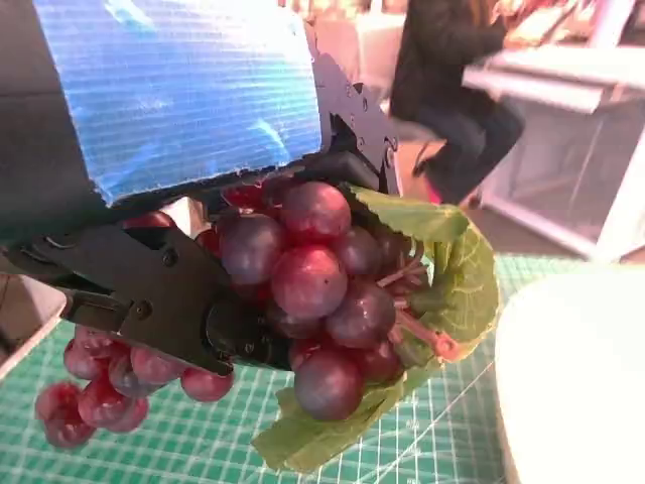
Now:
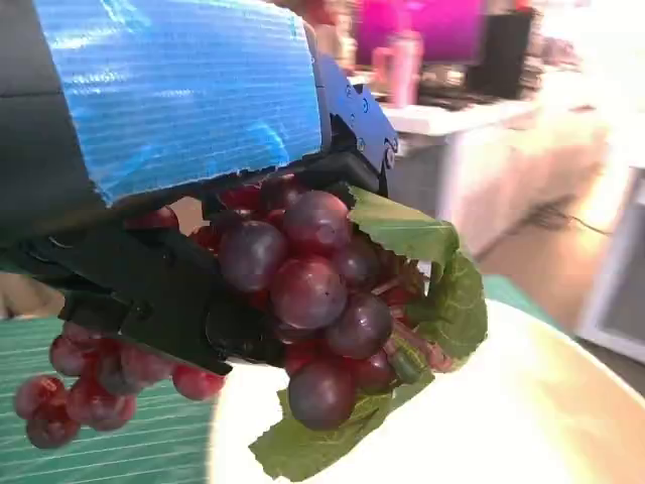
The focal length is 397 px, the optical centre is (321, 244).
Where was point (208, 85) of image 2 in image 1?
moved
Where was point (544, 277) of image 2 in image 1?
out of view
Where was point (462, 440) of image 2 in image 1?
out of view
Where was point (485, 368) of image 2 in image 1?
out of view
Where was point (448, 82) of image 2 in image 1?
out of view
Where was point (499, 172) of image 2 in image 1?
out of view
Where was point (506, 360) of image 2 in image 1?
out of view
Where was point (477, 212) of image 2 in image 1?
out of view
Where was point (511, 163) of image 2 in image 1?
out of view
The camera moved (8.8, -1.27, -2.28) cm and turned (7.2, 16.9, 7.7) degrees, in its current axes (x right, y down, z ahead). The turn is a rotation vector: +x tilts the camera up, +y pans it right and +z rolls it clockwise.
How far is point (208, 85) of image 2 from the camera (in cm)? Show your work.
Match in image 1: it moved, so can't triangulate
Depth by eye ~ 6.3 cm
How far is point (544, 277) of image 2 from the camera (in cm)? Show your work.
Match in image 1: out of view, so can't triangulate
Depth by eye ~ 184.2 cm
